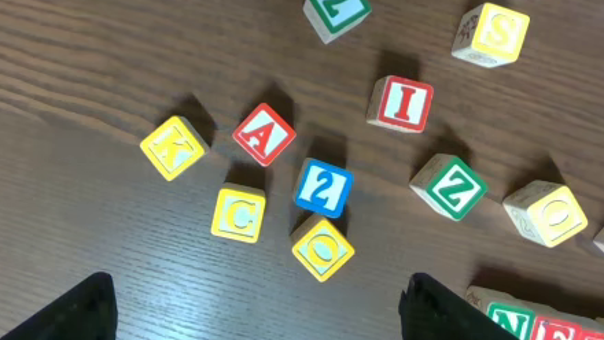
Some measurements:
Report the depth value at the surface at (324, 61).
30.4 centimetres
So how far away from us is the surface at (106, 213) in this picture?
29.8 centimetres
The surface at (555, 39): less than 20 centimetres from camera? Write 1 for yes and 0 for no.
0
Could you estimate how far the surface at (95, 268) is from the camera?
30.1 centimetres
